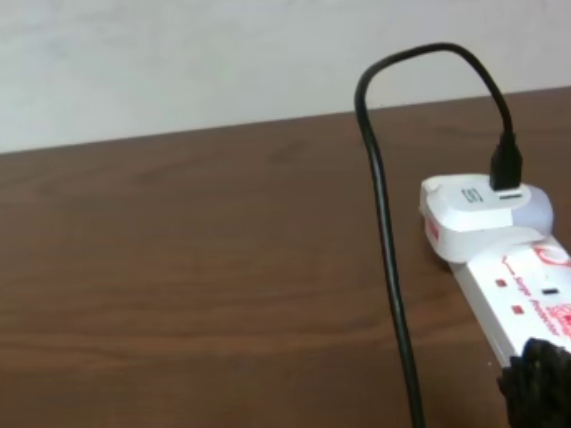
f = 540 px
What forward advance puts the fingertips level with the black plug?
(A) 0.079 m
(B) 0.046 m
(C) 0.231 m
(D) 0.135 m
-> C
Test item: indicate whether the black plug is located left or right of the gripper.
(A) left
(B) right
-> B
